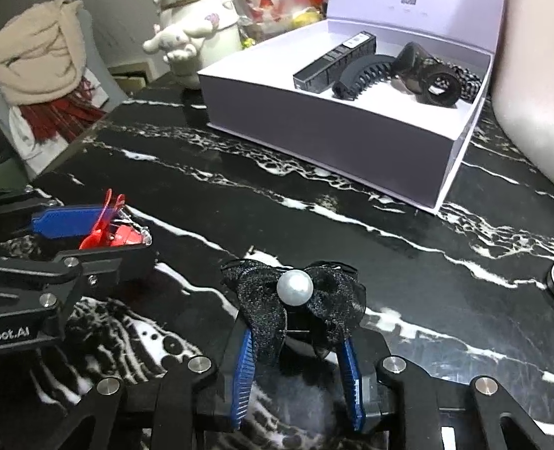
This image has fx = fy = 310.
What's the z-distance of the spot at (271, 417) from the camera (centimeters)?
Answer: approx. 12.2 centimeters
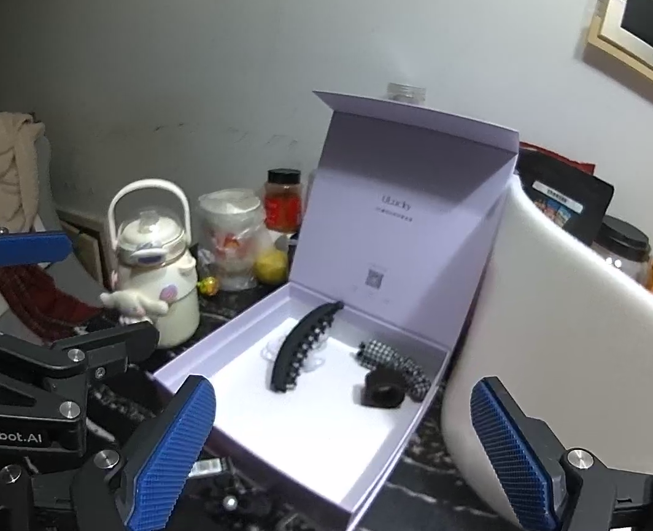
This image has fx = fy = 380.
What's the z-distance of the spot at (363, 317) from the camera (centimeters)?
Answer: approx. 44.4 centimeters
